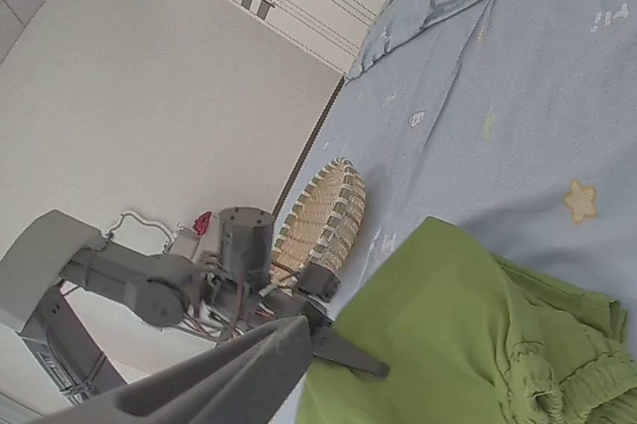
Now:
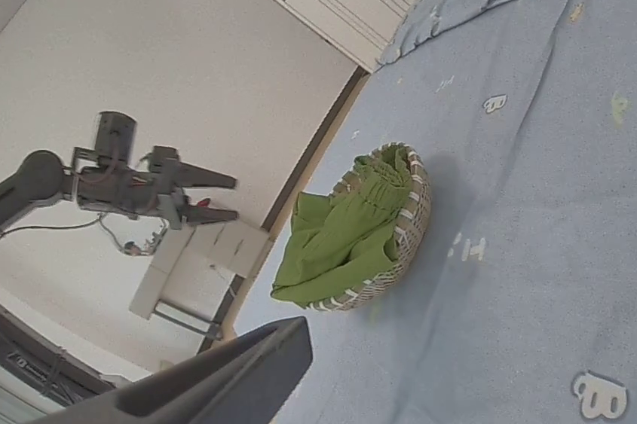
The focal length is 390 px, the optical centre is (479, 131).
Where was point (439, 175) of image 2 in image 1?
[373, 183]
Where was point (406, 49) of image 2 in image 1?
[366, 65]
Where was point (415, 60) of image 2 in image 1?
[373, 75]
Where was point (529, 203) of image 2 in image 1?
[423, 204]
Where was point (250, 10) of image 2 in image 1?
[233, 30]
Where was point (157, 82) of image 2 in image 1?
[151, 104]
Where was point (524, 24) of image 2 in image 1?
[446, 45]
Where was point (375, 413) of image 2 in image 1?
hidden
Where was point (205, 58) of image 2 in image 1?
[195, 78]
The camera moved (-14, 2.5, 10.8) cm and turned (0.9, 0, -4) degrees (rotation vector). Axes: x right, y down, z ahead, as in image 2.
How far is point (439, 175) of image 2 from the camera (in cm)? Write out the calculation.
Same point in image 1: (373, 183)
Lens distortion: small
With the camera's turn undone = (373, 183) rotated by (-0.9, 0, 4) degrees = (369, 182)
Shift in x = 369 - 439 = -70 px
Pixels from centre = 369 - 479 = -110 px
Depth = (focal length · move right - pixels from centre · move ahead) / shift = (390 · (-14) - (-110) · 10.8) / (-70) = (-5460 - (-1188)) / (-70) = -4272 / (-70) = 61.0 cm
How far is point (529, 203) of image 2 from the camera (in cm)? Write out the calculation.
Same point in image 1: (423, 204)
Lens distortion: small
With the camera's turn undone = (423, 204) rotated by (-0.9, 0, 4) degrees = (418, 206)
Shift in x = 418 - 529 = -111 px
Pixels from centre = 418 - 479 = -61 px
Depth = (focal length · move right - pixels from centre · move ahead) / shift = (390 · (-14) - (-61) · 10.8) / (-111) = (-5460 - (-658.8)) / (-111) = -4801.2 / (-111) = 43.3 cm
